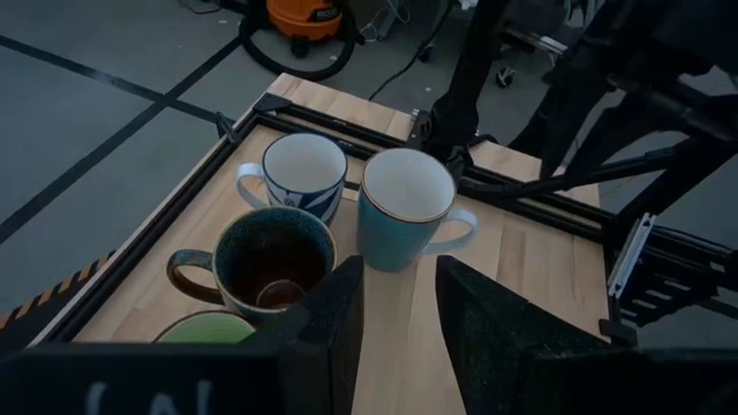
Determine where the mug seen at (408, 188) lies with respect to the gripper's fingertips, reporting x, y, z in centimetres with camera axes x right, y down, z forward.
Answer:
[2.6, -4.1, 25.6]
Measured from the gripper fingertips, where does the pale handle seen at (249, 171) sit? Use centimetres and the camera axes x right, y down, z forward, and give x, y, z.
Answer:
[-13.2, -5.9, 26.2]
